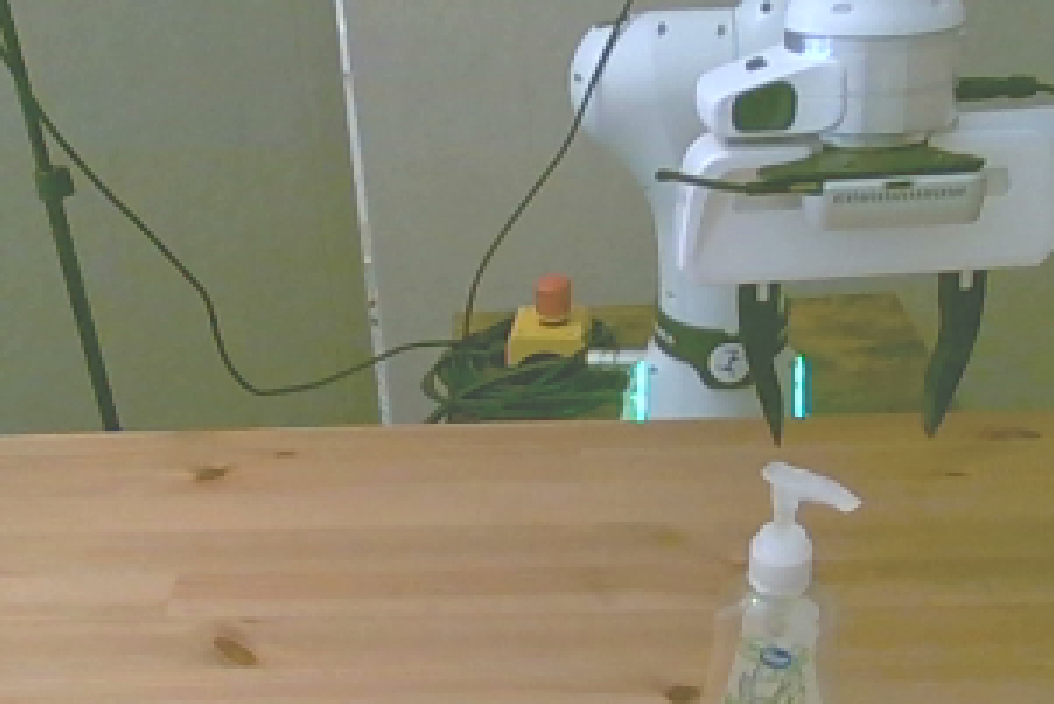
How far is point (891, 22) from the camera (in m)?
0.642
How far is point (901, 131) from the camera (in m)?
0.665
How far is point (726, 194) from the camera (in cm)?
70.4
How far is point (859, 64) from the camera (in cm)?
65.2
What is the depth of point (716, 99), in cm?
68.0
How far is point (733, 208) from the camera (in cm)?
70.8
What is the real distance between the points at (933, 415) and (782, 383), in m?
0.087
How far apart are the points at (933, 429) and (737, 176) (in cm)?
18.7
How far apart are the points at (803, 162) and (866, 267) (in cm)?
7.0
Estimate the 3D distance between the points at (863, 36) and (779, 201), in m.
0.092
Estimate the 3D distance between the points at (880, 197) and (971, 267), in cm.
6.6
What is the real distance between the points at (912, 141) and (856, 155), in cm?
2.8
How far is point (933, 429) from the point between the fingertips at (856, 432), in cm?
4.2
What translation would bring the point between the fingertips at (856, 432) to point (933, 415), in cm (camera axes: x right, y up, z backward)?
3.9, 0.9, 1.7
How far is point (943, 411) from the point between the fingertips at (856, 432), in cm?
4.9
